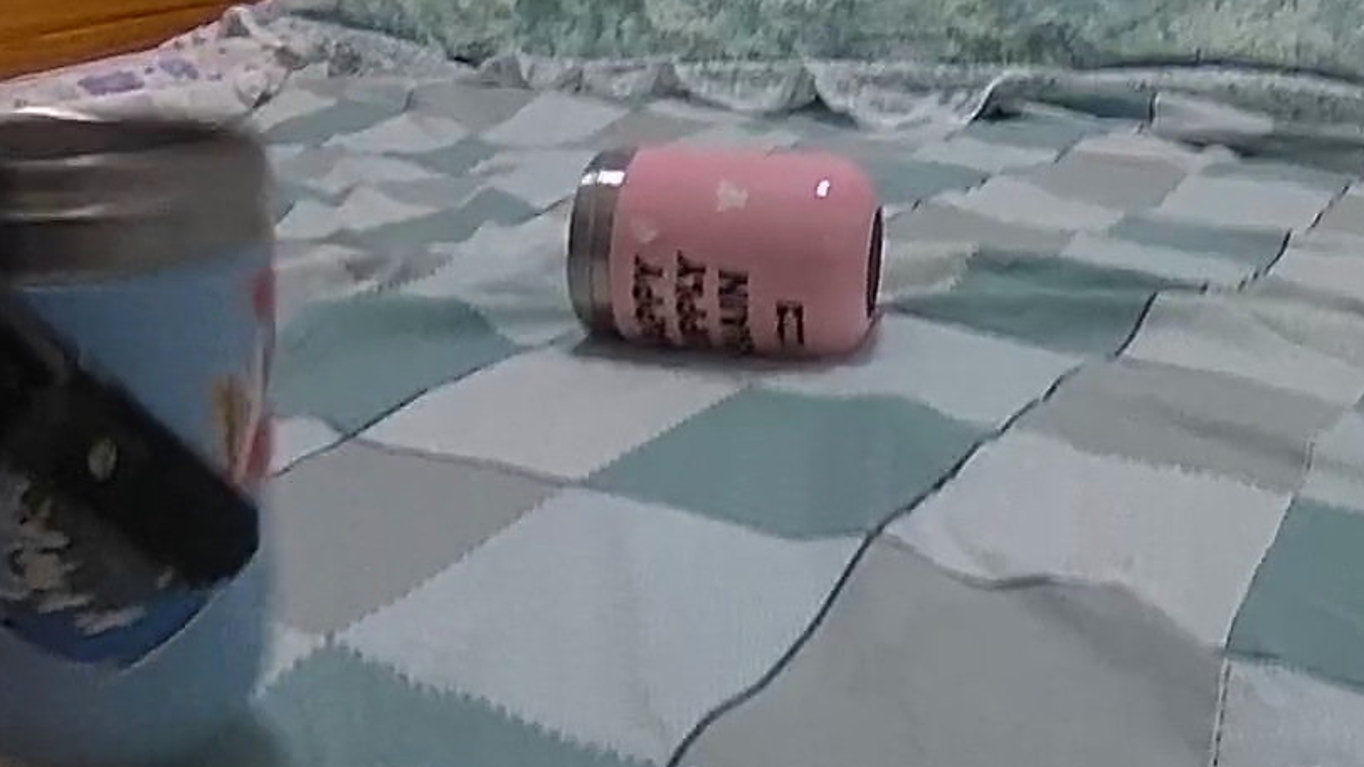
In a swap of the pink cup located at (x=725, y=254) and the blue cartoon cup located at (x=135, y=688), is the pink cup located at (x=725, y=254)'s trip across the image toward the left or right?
Left
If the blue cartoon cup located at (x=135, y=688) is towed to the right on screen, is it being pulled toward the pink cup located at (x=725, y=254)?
Yes
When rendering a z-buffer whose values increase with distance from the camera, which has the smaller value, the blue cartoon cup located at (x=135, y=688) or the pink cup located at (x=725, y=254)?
The blue cartoon cup
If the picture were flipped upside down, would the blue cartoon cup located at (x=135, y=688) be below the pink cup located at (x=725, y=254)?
No
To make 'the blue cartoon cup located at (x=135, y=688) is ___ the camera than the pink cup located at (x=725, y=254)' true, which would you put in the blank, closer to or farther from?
Closer to
